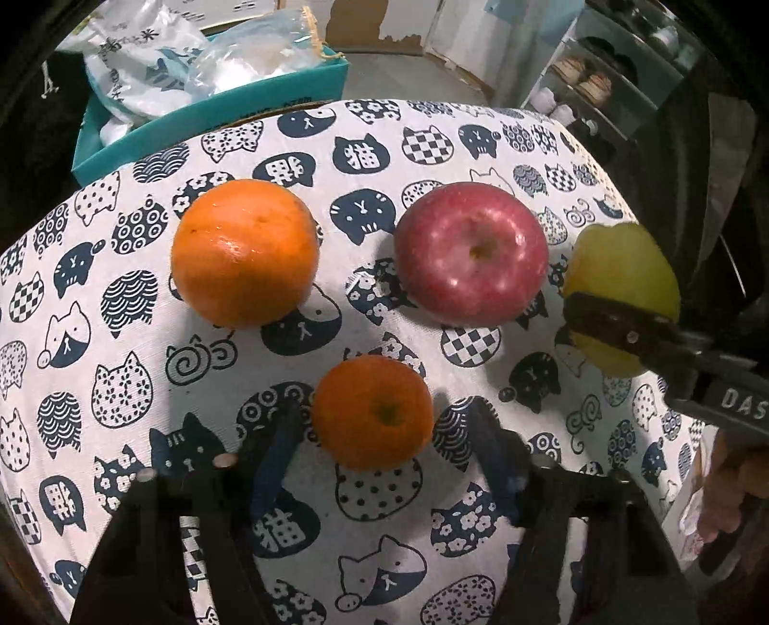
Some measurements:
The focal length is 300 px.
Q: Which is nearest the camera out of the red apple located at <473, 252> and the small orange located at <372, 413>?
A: the small orange
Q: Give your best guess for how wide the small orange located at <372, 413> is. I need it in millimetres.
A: about 41 mm
